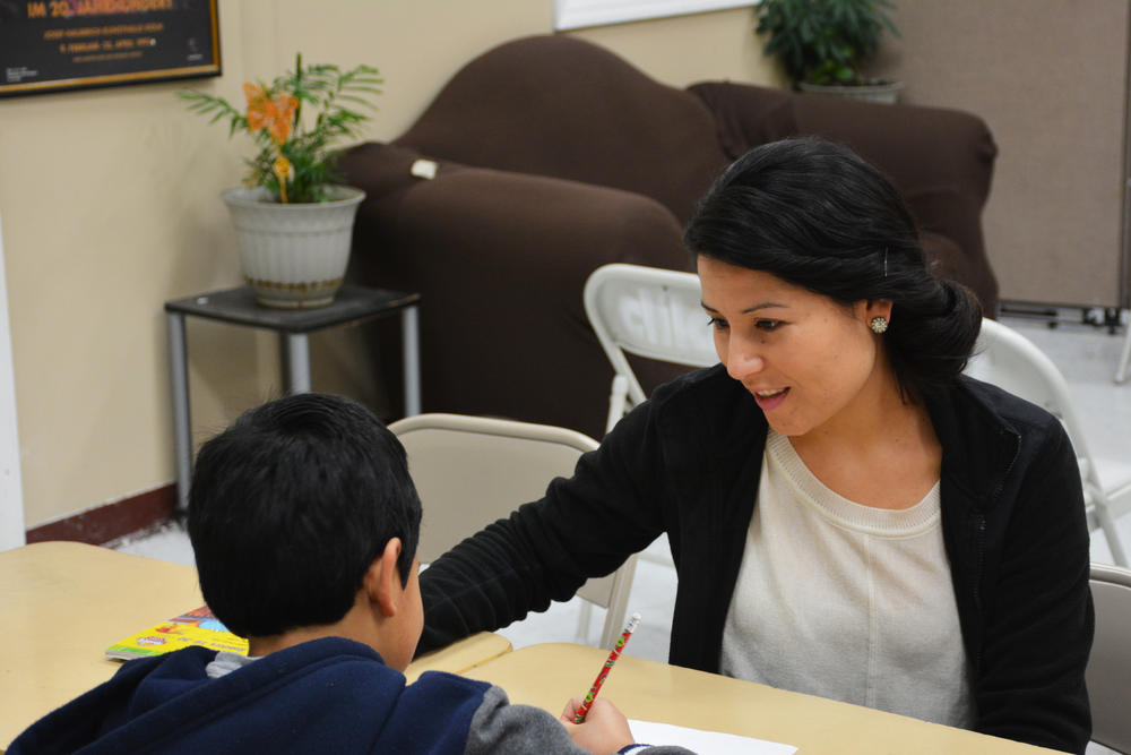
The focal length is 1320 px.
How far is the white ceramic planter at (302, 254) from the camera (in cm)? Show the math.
Edge pixels: (223, 197), (365, 197)
Actual span: about 32.5 cm
Apparent span = 365 - 223 = 142 px
Distance from the camera = focal length * actual span / apparent span = 1320 * 32.5 / 142 = 302.1 cm
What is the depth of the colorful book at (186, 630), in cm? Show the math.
Edge pixels: (106, 651), (248, 644)
Actual span: about 14.0 cm
Apparent span = sqrt((248 - 106)^2 + (651 - 644)^2) = 142 px
Distance from the camera = focal length * actual span / apparent span = 1320 * 14.0 / 142 = 130.1 cm
